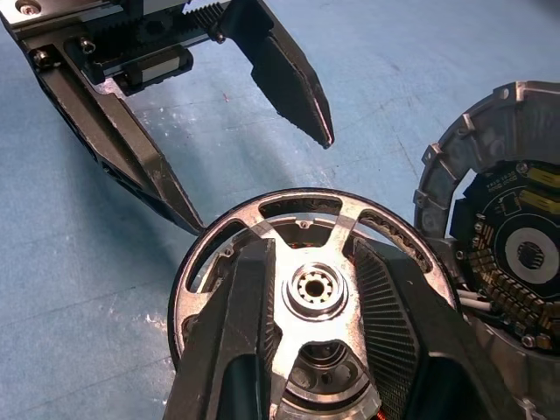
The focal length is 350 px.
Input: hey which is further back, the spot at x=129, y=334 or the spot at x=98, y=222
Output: the spot at x=98, y=222
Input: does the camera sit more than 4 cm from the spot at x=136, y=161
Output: yep
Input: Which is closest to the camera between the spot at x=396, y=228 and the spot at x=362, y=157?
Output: the spot at x=396, y=228
